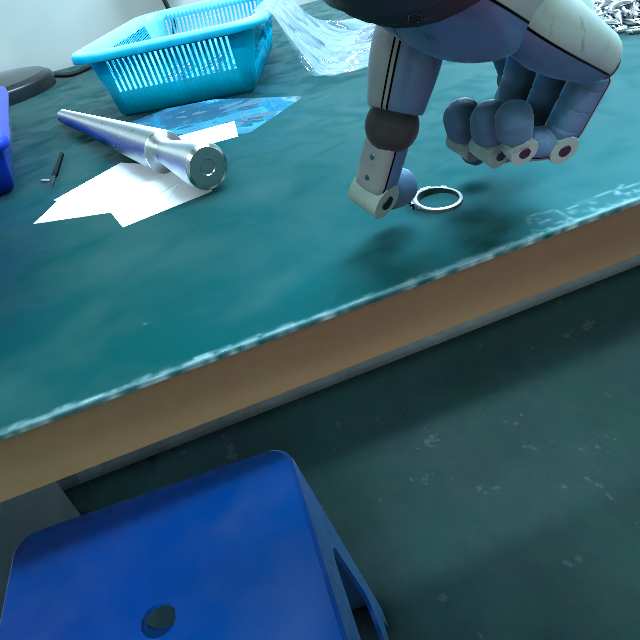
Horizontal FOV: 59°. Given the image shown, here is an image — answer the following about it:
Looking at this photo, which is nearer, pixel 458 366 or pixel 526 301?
pixel 458 366

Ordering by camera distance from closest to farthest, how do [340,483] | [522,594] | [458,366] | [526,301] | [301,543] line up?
1. [301,543]
2. [522,594]
3. [340,483]
4. [458,366]
5. [526,301]

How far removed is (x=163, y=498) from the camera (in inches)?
20.98

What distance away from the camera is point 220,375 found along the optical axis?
20.3 centimetres

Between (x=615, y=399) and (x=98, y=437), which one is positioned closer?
(x=98, y=437)

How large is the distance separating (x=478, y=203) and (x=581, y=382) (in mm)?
1022

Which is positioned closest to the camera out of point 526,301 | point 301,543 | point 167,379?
point 167,379

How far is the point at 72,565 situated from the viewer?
19.42 inches

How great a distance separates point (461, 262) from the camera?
0.212 metres

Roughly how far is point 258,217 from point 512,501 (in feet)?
2.790

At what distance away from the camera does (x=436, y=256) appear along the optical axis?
0.718ft

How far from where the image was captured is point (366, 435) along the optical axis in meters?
1.138

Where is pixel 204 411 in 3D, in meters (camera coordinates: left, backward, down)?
(0.043, -0.209, 0.034)

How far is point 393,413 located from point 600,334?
49.5 cm

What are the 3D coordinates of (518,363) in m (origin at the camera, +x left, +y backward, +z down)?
(-0.427, -1.218, 0.094)

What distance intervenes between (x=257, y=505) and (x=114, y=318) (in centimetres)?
32.6

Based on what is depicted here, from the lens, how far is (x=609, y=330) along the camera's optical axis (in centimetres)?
124.6

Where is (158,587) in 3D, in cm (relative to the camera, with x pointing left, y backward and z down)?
(13.2, -46.1, 21.8)

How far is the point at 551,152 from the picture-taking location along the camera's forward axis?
0.205 metres

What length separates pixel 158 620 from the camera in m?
0.912

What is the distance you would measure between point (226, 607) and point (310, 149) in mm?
345

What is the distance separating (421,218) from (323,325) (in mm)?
74

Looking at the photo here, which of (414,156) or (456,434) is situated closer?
(414,156)
